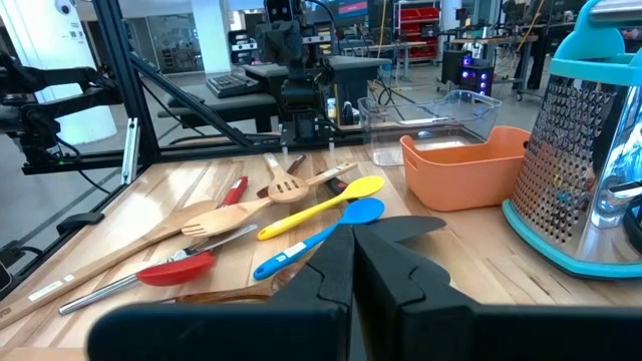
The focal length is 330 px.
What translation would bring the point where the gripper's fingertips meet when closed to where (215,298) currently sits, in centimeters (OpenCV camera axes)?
(-11.9, 10.0, 22.4)

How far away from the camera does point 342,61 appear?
1182 millimetres

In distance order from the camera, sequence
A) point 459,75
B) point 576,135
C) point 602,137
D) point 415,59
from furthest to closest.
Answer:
1. point 415,59
2. point 459,75
3. point 576,135
4. point 602,137

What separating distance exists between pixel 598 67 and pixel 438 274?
0.229 metres

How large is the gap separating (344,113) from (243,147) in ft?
1.766

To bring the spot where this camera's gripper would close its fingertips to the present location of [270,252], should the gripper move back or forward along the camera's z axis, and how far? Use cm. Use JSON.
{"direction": "forward", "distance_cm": 29.9}

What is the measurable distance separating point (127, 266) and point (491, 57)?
5326 mm

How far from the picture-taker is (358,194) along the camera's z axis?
1.548ft

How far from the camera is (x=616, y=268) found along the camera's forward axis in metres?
0.313

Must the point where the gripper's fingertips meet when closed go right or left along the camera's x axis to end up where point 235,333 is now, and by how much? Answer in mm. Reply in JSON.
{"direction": "left", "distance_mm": 20}

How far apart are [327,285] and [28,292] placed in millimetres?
463

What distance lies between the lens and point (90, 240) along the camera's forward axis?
461 millimetres

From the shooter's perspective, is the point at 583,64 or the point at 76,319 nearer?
the point at 583,64

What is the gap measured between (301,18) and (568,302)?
56.8 centimetres

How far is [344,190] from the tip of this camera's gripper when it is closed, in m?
0.392

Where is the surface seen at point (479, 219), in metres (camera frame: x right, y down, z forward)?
(0.218, 0.051, 0.447)

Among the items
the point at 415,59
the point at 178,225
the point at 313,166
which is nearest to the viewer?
the point at 178,225

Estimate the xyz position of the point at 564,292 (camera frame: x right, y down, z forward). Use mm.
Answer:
(239, 108, 318)

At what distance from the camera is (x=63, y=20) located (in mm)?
3338

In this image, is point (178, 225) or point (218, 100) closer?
point (178, 225)

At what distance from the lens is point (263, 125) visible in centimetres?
111.6

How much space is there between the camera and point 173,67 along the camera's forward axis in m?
5.099

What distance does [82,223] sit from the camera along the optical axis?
1.652 ft

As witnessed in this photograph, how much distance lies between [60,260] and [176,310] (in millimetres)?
513

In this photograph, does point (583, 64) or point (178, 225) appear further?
point (178, 225)

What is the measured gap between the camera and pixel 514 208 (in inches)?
16.34

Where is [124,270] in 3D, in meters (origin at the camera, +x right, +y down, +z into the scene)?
(-0.239, 0.107, 0.394)
